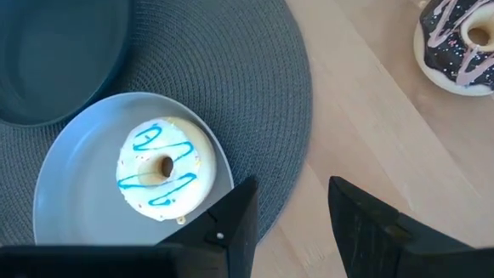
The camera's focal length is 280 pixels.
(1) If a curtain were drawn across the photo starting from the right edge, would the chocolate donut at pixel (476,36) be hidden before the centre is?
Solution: Yes.
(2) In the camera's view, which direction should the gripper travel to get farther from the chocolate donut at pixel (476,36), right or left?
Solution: Left.
